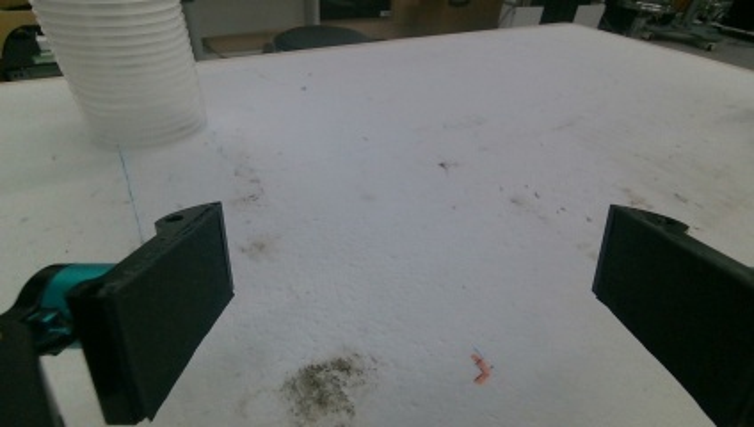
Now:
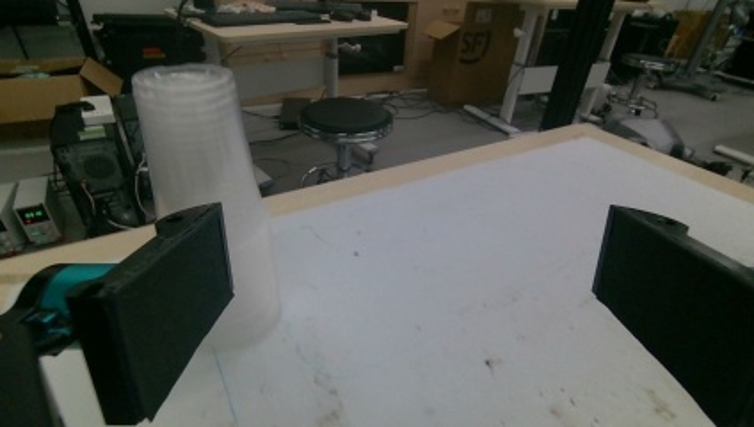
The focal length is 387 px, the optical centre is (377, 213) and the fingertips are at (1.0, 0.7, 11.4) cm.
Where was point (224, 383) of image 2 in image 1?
[126, 172]
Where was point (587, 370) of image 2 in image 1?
[556, 174]
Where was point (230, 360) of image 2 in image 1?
[137, 156]
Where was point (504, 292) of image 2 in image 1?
[468, 118]
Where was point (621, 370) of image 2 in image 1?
[595, 175]
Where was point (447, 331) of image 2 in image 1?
[398, 142]
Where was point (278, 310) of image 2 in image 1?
[203, 123]
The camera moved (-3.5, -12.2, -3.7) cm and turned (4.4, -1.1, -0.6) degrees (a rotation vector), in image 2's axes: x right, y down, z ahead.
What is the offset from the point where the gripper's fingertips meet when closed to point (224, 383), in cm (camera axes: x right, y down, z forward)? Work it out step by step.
Same point in image 1: (126, 172)
Lens distortion: small
Corrected for the turn = (126, 172) rotated by (-4.4, 1.1, 0.6) degrees = (138, 200)
Parallax in y = 200 − 383 = -183 px
Pixels from centre = 200 − 213 = -13 px
Depth = (focal length × move down − pixels from centre × move ahead) ÷ parallax = (387 × (-12.2) − (-13) × (-3.7)) ÷ (-183) = (-4721.4 − 48.1) ÷ (-183) = -4769.5 ÷ (-183) = 26.1 cm
Right of the camera ≈ -10.4 cm
Down from the camera ≈ 11.6 cm
Offset = (right, down, depth) − fingertips = (-10.4, 11.6, 26.1) − (1.0, 0.7, 11.4) = (-11.4, 10.9, 14.7) cm
Between the fingers? no
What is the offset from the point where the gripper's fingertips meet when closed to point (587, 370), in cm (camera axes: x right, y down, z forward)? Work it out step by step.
Same point in image 1: (556, 174)
Lens distortion: small
Corrected for the turn = (556, 174) rotated by (-4.4, 1.1, 0.6) degrees = (564, 206)
Parallax in y = 206 − 370 = -164 px
Pixels from centre = 206 − 213 = -7 px
Depth = (focal length × move down − pixels from centre × move ahead) ÷ parallax = (387 × (-12.2) − (-7) × (-3.7)) ÷ (-164) = (-4721.4 − 25.9) ÷ (-164) = -4747.3 ÷ (-164) = 28.9 cm
Right of the camera ≈ 15.8 cm
Down from the camera ≈ 11.9 cm
Offset = (right, down, depth) − fingertips = (15.8, 11.9, 28.9) − (1.0, 0.7, 11.4) = (14.8, 11.2, 17.5) cm
Between the fingers? no
